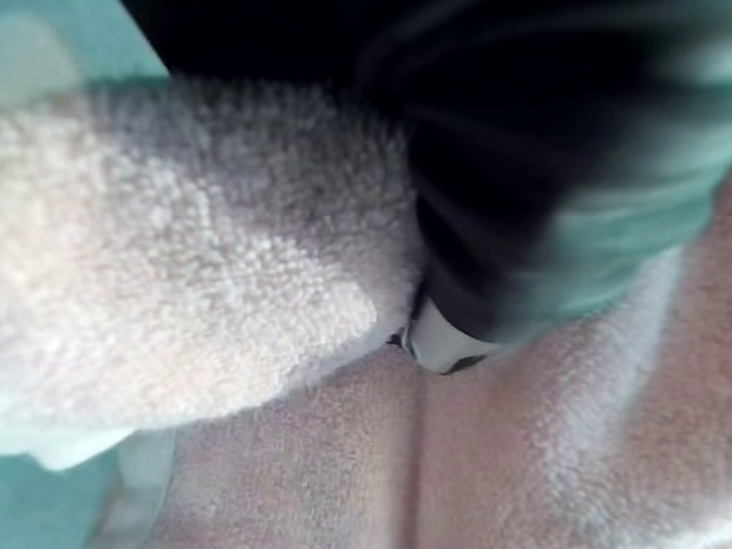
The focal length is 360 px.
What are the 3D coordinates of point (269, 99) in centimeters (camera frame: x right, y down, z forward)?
(-1.7, -3.1, 6.7)

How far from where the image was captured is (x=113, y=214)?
0.222 ft

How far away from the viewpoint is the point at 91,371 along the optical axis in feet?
0.242

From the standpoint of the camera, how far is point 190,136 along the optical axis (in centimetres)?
6.6

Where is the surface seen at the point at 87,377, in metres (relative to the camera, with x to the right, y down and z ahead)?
(-0.056, 0.021, 0.074)

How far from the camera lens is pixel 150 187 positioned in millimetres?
68

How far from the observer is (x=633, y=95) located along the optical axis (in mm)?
43

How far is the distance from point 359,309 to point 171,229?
0.039 meters

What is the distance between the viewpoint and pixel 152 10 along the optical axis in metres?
0.064

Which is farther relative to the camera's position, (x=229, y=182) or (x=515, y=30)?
(x=229, y=182)

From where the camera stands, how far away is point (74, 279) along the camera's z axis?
0.224 feet

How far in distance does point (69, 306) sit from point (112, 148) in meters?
0.031

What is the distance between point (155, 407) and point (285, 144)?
62mm

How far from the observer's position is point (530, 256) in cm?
6.0

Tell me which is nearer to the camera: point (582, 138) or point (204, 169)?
point (582, 138)

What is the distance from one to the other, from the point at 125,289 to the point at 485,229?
69 mm

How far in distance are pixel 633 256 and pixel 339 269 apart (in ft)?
0.176

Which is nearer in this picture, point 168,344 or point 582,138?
point 582,138

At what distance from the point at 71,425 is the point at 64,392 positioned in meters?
0.011

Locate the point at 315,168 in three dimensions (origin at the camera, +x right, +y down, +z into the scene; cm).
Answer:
(-1.0, -2.1, 7.1)

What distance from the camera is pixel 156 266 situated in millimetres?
72
